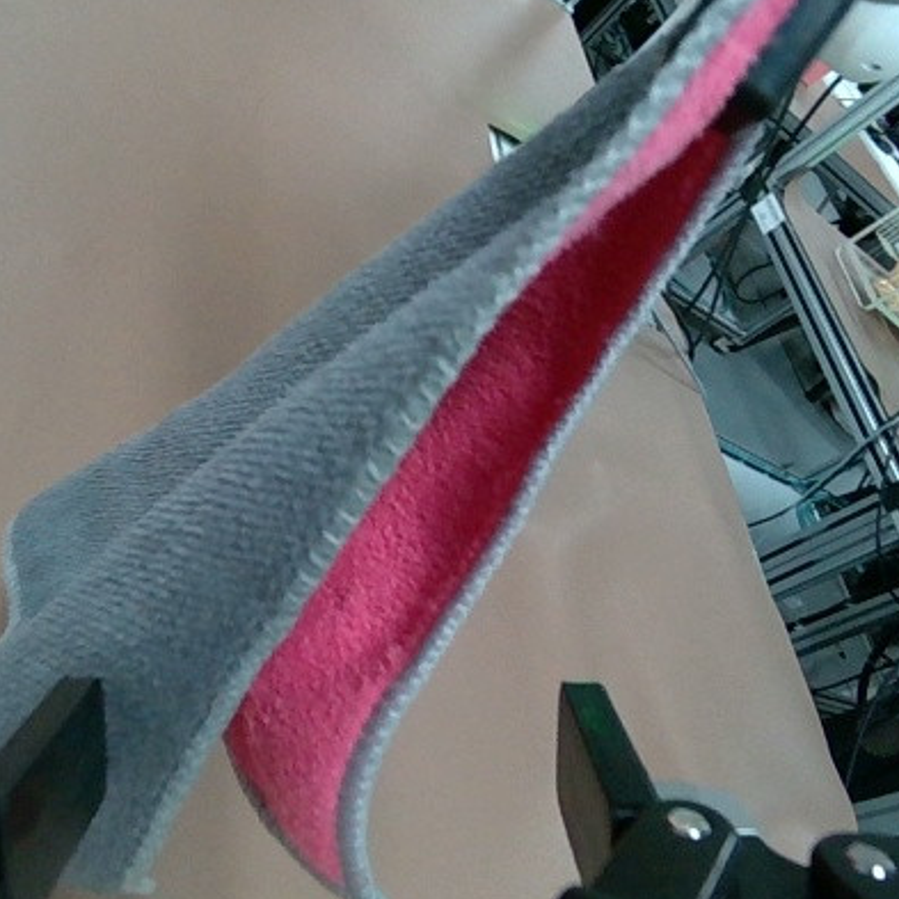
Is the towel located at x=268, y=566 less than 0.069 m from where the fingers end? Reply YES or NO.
YES.
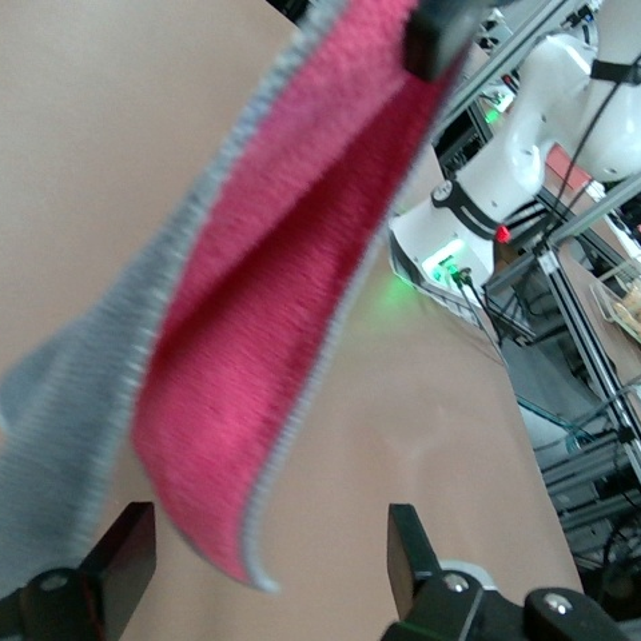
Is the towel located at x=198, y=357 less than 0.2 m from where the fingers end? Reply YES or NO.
YES.
